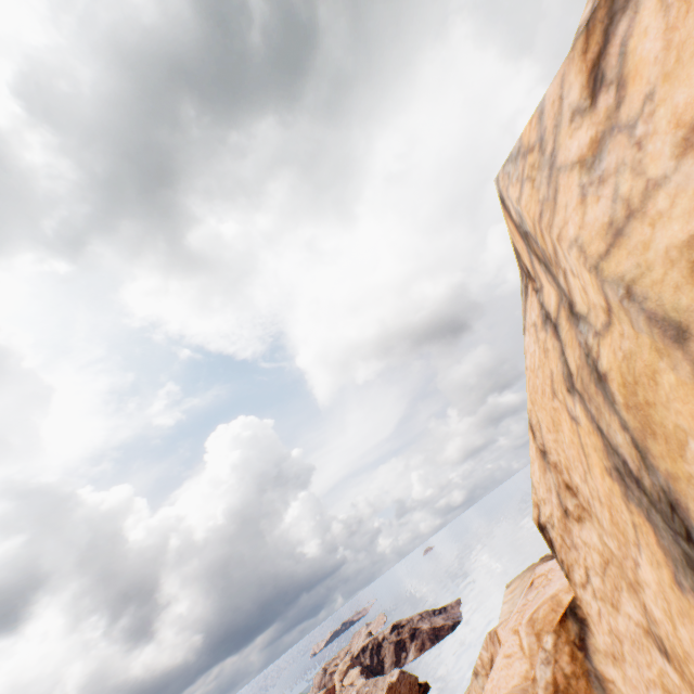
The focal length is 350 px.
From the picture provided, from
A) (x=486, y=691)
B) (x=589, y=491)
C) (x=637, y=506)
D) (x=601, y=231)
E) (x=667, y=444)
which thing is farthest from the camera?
(x=486, y=691)

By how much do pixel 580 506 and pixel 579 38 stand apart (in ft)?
17.6

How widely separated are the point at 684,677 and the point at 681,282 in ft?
12.3

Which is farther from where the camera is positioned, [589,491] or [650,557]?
[589,491]

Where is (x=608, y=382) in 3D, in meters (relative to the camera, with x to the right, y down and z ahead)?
(2.07, 0.28, 2.74)

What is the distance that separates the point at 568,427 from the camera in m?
4.27

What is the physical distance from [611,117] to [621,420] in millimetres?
2156

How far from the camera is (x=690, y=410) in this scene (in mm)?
1855

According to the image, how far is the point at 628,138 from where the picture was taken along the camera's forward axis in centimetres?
209

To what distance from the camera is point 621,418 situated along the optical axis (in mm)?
2707

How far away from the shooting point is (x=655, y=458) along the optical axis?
238 cm

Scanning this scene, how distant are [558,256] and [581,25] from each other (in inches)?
184

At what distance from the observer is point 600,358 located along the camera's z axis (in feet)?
9.44

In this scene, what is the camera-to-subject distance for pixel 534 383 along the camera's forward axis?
18.6 ft

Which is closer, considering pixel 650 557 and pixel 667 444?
pixel 667 444

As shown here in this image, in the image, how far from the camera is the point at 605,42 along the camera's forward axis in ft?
7.37

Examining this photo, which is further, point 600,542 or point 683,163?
point 600,542

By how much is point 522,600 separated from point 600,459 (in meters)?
10.4

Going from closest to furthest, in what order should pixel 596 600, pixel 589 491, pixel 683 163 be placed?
1. pixel 683 163
2. pixel 589 491
3. pixel 596 600

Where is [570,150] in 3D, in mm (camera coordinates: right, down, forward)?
(1782, -1566, 2762)

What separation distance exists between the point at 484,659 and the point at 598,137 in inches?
632

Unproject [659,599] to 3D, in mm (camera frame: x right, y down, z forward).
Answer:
(2768, 2231, 3070)

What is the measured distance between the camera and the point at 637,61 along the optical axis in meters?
1.98
